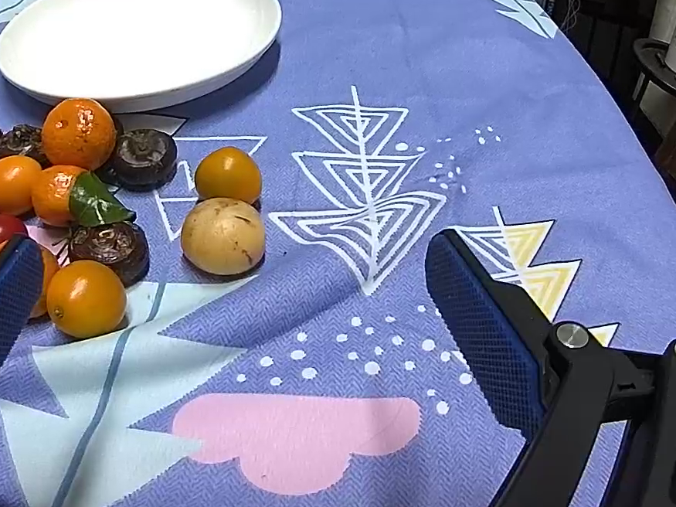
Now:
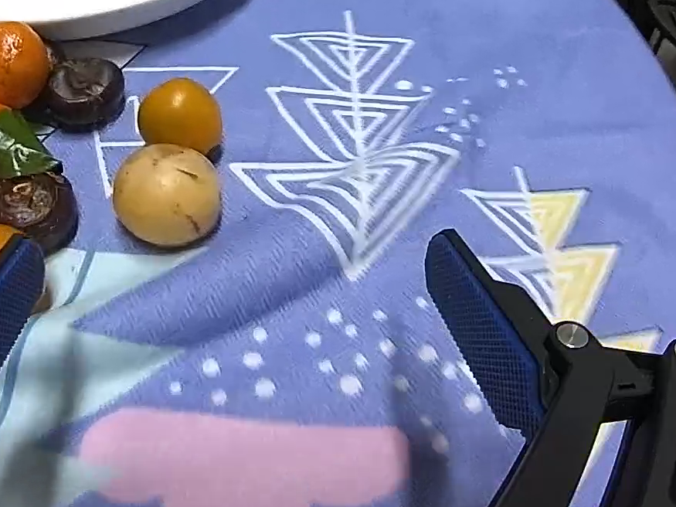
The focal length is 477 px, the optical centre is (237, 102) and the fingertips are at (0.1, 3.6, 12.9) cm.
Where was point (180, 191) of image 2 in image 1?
[238, 232]
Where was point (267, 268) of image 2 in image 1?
[305, 288]
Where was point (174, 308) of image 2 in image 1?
[237, 318]
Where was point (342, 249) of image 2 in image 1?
[360, 272]
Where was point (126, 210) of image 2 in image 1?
[193, 249]
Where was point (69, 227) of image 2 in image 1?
[144, 264]
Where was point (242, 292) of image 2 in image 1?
[288, 305]
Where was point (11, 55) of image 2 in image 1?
[88, 127]
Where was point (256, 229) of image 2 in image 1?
[294, 260]
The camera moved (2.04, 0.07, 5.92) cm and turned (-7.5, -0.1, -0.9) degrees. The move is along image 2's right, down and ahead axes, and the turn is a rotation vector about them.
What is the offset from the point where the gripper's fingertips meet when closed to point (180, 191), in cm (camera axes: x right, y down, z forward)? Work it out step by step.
In image 1: (238, 232)
Lens distortion: small
Corrected for the turn = (238, 232) rotated by (7.5, 0.1, 0.9) degrees = (237, 167)
Disparity in x = 237 - 180 = 57 px
Pixels from centre = 237 - 237 = 0 px
Depth = (focal length * move right - pixels from centre * move ahead) / disparity = (477 * 2.04 - 0 * 5.92) / 57 = (973.08 - 0) / 57 = 973.08 / 57 = 17.1 cm
Right of the camera = (x - centre x) * depth / focal length = (180 - 237) * 17.1 / 477 = -2.0 cm
Down from the camera = (y - centre y) * depth / focal length = (191 - 102) * 17.1 / 477 = 3.2 cm
From the fingertips = (right, down, depth) - fingertips = (-2.0, 3.2, 17.1) - (0.1, 3.6, 12.9) = (-2.1, -0.4, 4.2) cm
If I closed now, would that point be between the fingertips? no
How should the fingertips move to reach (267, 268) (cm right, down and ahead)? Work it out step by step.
In image 1: (305, 288)
Lens distortion: too large to triangulate
Depth: about 16.0 cm
Right of the camera: about 1.1 cm
Down from the camera: about 5.8 cm
From the fingertips = (right, down, depth) - fingertips = (1.1, 5.8, 16.0) - (0.1, 3.6, 12.9) = (1.0, 2.2, 3.1) cm
If I closed now, would that point be between the fingertips? no
